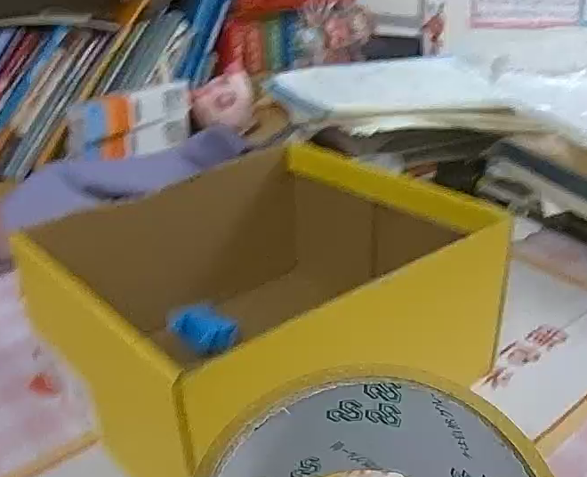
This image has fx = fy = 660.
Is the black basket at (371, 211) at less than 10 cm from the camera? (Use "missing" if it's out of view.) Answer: missing
Are the camera and the open yellow box at (345, 336) more than 45 cm apart? (Use "missing" if it's out of view.) Answer: no
